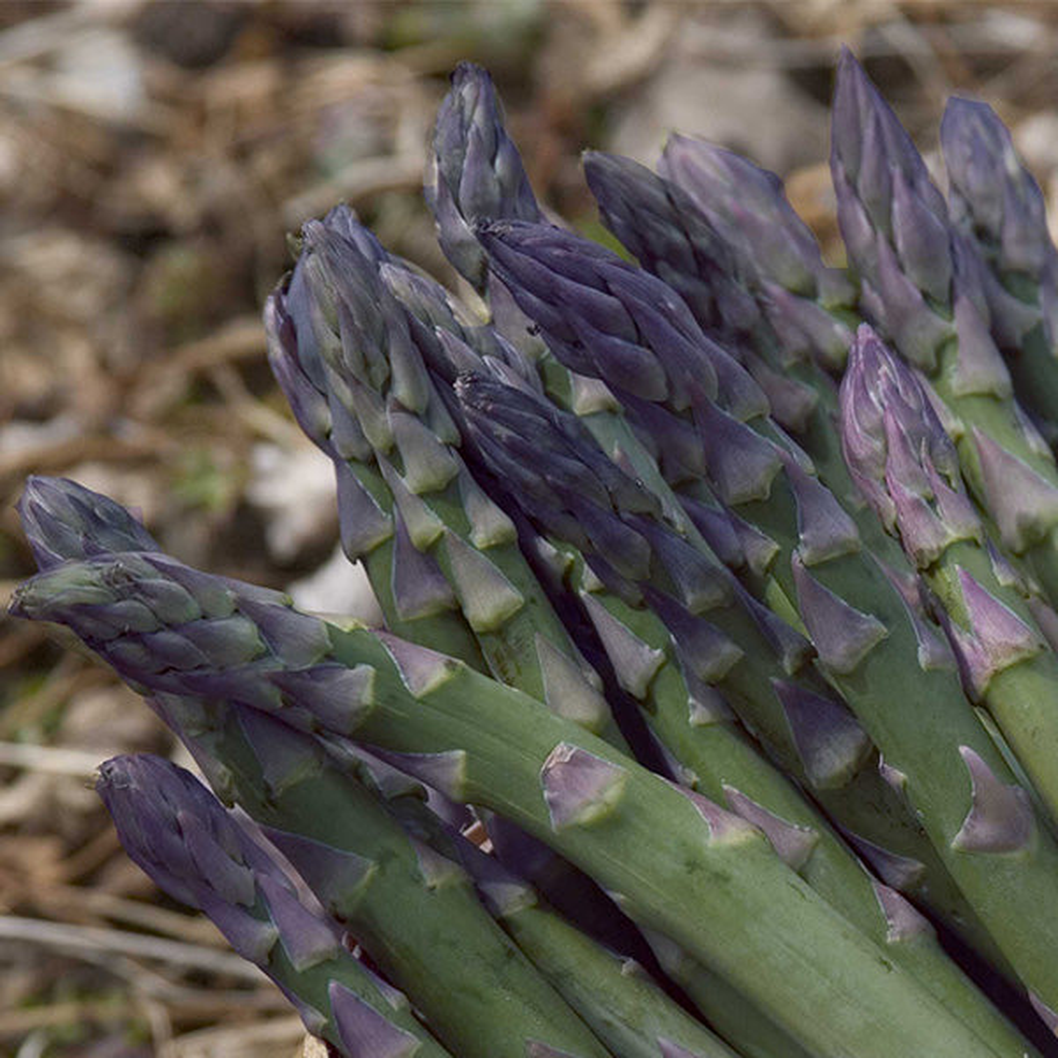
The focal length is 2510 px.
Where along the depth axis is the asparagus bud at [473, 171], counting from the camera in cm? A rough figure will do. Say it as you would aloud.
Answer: Thirty-four centimetres.
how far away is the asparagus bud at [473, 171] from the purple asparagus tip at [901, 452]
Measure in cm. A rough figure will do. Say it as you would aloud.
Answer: Eight centimetres.
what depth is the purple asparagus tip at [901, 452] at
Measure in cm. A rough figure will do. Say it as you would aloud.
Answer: Twenty-nine centimetres.
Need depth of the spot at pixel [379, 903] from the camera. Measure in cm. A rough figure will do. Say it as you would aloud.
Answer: Thirty centimetres.
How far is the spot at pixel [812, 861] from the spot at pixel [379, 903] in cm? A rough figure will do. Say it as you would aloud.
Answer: Five centimetres.
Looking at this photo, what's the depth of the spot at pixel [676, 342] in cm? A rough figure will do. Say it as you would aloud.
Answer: Thirty-one centimetres.
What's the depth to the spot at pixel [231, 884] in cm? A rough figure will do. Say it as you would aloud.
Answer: Thirty centimetres.
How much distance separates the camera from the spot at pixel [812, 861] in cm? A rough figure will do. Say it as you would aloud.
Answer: Thirty centimetres.
